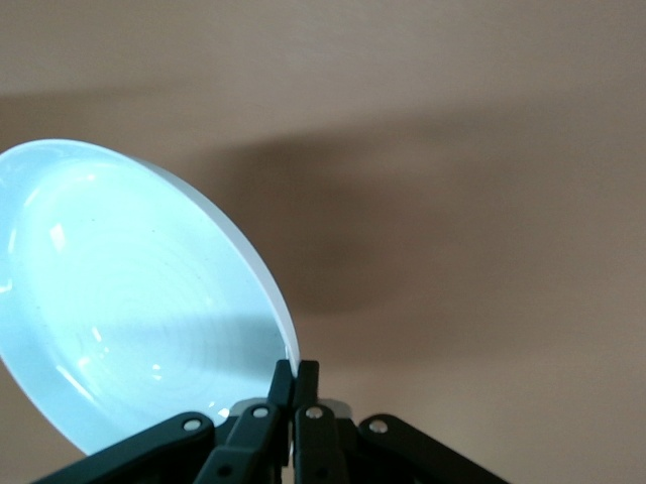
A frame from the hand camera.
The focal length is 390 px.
<question>Locate the plate and estimate the distance from the camera (inches).</question>
<answer>column 122, row 303, 7.3 inches</answer>
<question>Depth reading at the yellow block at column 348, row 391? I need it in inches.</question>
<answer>This image doesn't seem to have a yellow block in it.</answer>
